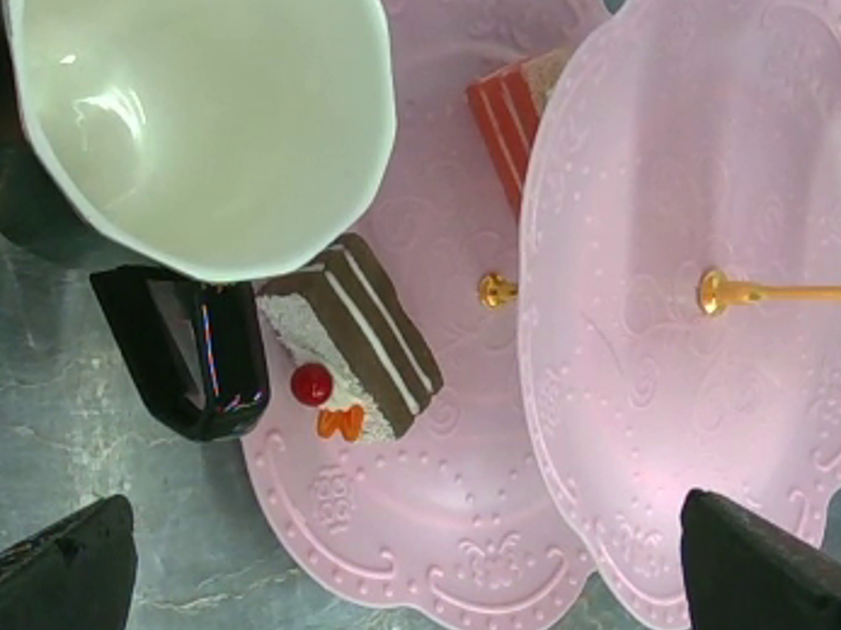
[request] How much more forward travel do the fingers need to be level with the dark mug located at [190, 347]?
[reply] Roughly 6.1 centimetres.
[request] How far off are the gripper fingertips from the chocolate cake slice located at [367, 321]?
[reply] About 16.8 centimetres.
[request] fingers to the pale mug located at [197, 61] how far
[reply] That's about 15.3 centimetres.
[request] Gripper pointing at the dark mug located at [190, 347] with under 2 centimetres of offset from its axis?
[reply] no
